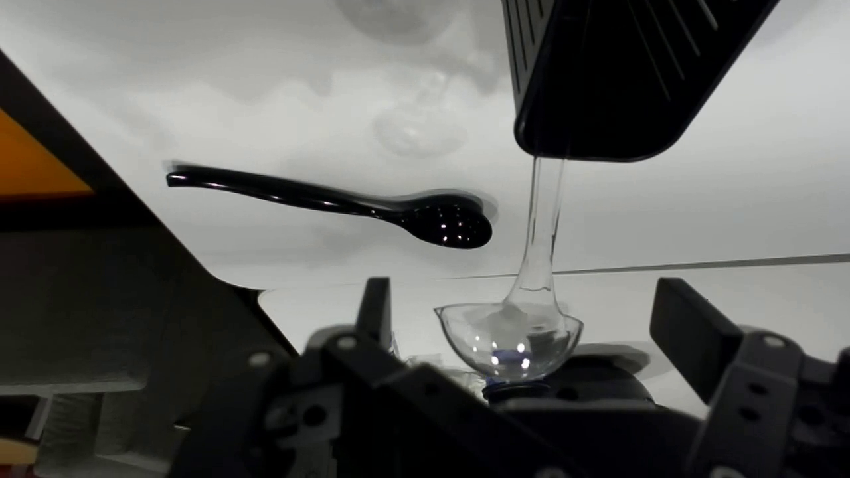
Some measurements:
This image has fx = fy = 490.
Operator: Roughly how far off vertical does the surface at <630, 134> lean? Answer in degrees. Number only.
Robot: 13
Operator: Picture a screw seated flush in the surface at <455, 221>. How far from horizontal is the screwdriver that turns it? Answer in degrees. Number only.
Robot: 76
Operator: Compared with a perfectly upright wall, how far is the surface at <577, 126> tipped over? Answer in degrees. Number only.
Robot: 17
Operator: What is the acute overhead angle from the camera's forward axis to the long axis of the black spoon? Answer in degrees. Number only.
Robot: 75
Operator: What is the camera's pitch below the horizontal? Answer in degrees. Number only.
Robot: 32
